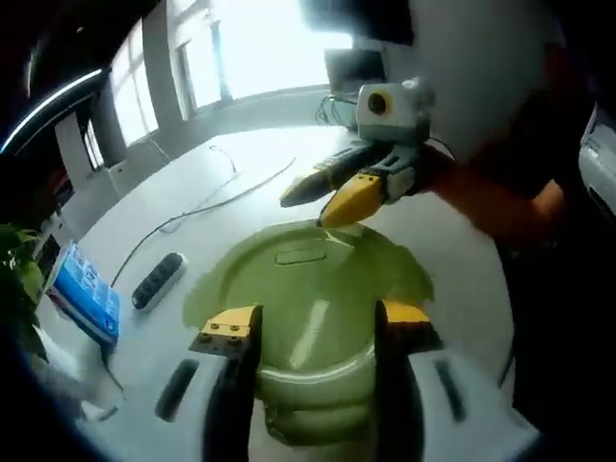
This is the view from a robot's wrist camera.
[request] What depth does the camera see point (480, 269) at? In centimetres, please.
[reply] ~19.7 cm
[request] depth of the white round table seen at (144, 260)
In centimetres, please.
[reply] ~28.8 cm
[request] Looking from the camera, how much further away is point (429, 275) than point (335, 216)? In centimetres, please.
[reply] ~7.7 cm
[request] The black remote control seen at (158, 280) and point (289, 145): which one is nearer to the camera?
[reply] the black remote control seen at (158, 280)
